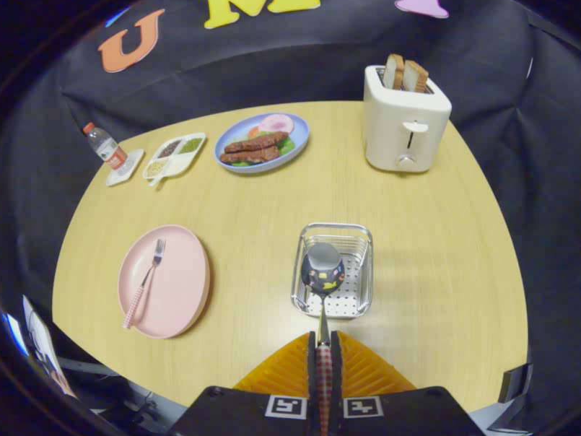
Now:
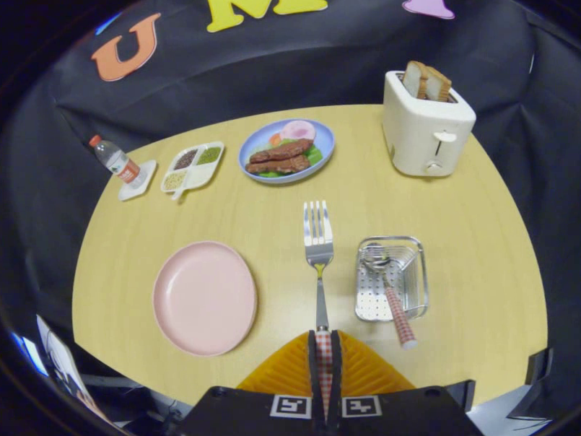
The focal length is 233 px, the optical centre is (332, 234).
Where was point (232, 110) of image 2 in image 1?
[221, 104]
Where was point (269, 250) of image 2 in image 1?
[229, 238]
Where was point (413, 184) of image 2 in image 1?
[386, 179]
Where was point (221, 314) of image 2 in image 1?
[177, 298]
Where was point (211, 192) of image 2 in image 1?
[186, 180]
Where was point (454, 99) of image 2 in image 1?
[431, 91]
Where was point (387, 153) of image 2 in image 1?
[361, 147]
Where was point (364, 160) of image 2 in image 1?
[337, 154]
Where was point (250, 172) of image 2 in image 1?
[223, 162]
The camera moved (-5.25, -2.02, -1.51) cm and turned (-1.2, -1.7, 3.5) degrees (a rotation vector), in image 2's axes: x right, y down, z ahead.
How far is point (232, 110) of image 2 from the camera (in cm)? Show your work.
Same point in image 1: (221, 104)
Lens distortion: too large to triangulate
Depth by eye ≈ 60.3 cm
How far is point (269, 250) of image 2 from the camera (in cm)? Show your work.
Same point in image 1: (229, 238)
Lens distortion: too large to triangulate
Depth by eye ≈ 37.0 cm
